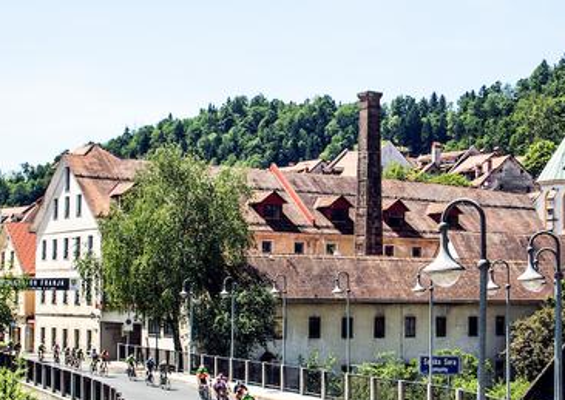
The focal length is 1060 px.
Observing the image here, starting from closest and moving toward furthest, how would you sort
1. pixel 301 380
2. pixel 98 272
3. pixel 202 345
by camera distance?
pixel 301 380, pixel 202 345, pixel 98 272

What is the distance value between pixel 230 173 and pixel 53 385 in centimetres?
2090

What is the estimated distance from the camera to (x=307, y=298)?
57.9 meters

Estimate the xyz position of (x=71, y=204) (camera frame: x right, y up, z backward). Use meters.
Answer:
(-14.23, -0.34, -72.94)

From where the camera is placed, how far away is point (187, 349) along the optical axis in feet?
189

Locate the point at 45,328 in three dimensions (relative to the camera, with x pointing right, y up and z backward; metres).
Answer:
(-16.67, -9.07, -75.78)

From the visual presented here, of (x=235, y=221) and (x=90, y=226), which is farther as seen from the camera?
(x=90, y=226)

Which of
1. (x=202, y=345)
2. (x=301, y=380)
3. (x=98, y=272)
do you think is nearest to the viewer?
(x=301, y=380)

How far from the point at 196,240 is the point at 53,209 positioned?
21.9 metres

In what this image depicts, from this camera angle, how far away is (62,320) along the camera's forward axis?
2868 inches

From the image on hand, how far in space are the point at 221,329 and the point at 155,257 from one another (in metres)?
5.56

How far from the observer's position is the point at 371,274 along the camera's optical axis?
6223 cm

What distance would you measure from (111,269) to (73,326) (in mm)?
13783

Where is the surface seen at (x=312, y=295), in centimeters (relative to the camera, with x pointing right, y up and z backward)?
(166, -529, -5827)

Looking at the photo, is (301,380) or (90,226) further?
(90,226)

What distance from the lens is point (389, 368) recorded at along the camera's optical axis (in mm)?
51903

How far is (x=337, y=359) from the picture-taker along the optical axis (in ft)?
192

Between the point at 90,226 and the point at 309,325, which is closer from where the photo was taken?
the point at 309,325

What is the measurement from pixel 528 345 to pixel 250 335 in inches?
576

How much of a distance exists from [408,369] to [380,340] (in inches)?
230

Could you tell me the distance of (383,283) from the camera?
202ft

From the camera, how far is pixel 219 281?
2281 inches

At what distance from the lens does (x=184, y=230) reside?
57447mm
